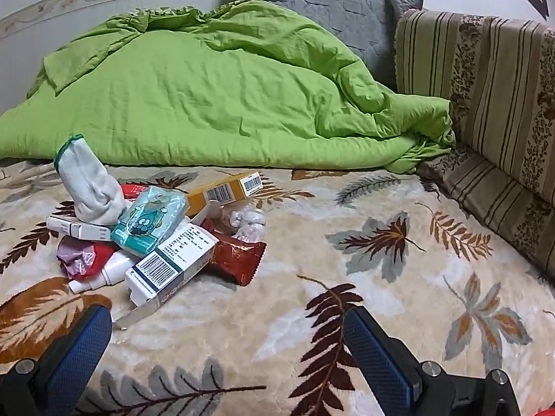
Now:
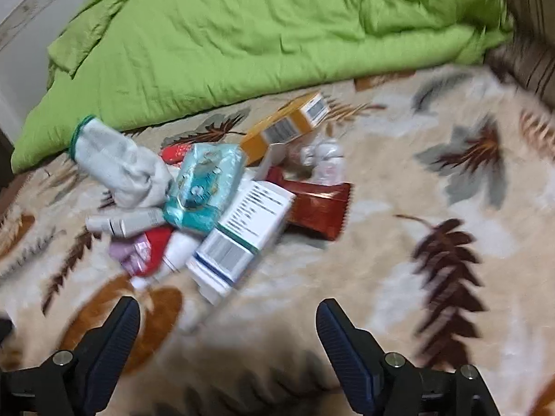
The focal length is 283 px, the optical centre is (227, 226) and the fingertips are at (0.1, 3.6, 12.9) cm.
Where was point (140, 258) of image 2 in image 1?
[84, 264]
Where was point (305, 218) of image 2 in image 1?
[224, 262]
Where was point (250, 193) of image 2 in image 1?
[186, 231]
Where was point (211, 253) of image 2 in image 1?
[147, 268]
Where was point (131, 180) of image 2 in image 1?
[95, 199]
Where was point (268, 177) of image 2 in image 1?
[202, 224]
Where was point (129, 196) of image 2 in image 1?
[90, 210]
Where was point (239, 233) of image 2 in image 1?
[172, 258]
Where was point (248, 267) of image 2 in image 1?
[173, 286]
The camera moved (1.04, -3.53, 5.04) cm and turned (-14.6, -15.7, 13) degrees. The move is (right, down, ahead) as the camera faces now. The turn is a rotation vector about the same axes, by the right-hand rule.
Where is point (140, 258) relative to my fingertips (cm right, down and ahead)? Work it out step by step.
Match in image 1: (84, 264)
Lens distortion: too large to triangulate
Estimated depth ≈ 23.3 cm
Right of the camera ≈ -7.5 cm
Down from the camera ≈ 2.8 cm
Offset = (right, down, depth) - fingertips = (-7.5, 2.8, 23.3) - (0.1, 3.6, 12.9) = (-7.6, -0.8, 10.4) cm
Would the fingertips close on that exact spot? no
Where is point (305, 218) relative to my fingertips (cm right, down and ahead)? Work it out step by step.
Match in image 1: (224, 262)
Lens distortion: small
Without the rotation = (224, 262) rotated by (14.6, 15.7, -13) degrees = (303, 180)
Disparity in y = 180 - 218 = -38 px
Pixels from centre = 180 - 226 = -46 px
Depth = (focal length × move down - pixels from centre × move ahead) / disparity = (283 × (-3.53) - (-46) × 5.04) / (-38) = (-998.99 - (-231.84)) / (-38) = -767.15 / (-38) = 20.2 cm
Right of the camera = (x - centre x) × depth / focal length = (305 - 227) × 20.2 / 283 = 5.6 cm
Down from the camera = (y - centre y) × depth / focal length = (218 - 226) × 20.2 / 283 = -0.6 cm
Offset = (right, down, depth) - fingertips = (5.6, -0.6, 20.2) - (0.1, 3.6, 12.9) = (5.5, -4.2, 7.3) cm
Would the fingertips close on that exact spot? no
